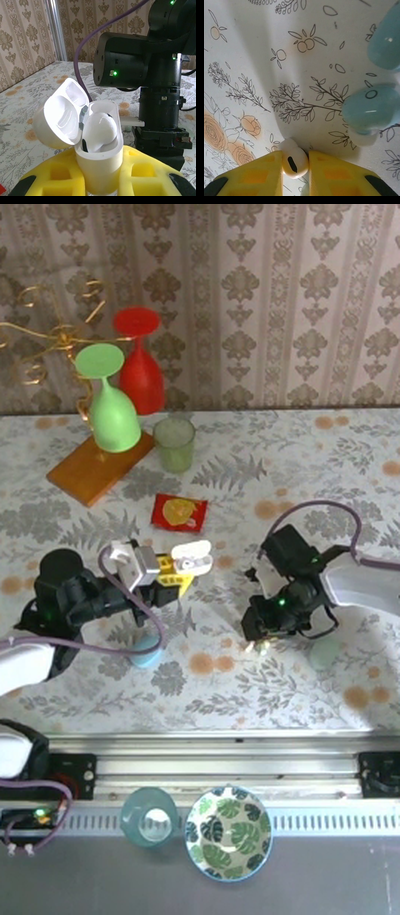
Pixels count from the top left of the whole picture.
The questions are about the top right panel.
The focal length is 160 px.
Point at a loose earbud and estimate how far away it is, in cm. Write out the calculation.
Position in the image: (292, 164)
Edge pixels: (283, 141), (301, 176)
Size in the image = √((301 - 283)² + (176 - 141)²) = 39 px
Actual size ≈ 2.2 cm
Depth = focal length × actual size / size in the image = 160 × 2.2 / 39 = 9.0 cm
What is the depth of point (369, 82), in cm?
6.5
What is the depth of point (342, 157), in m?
0.083
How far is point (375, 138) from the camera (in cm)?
7.1
